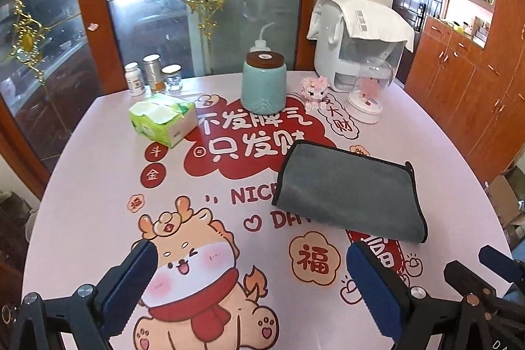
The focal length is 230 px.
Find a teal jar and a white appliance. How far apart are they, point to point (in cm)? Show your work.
Teal jar: pixel (264, 83), depth ~ 47.4 cm
White appliance: pixel (355, 42), depth ~ 50.3 cm
Gap in the image plane ~ 31.1 cm
Depth gap = 50.3 - 47.4 = 2.9 cm
Total distance = sqrt(gap in the image plane**2 + depth gap**2) = sqrt(31.1**2 + 2.9**2) = 31.2 cm
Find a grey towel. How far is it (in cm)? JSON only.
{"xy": [349, 189], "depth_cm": 39.6}
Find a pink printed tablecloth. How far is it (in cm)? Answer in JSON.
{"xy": [103, 157], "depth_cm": 46.0}
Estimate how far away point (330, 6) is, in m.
0.466
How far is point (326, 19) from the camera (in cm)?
51.0
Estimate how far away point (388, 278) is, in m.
0.075
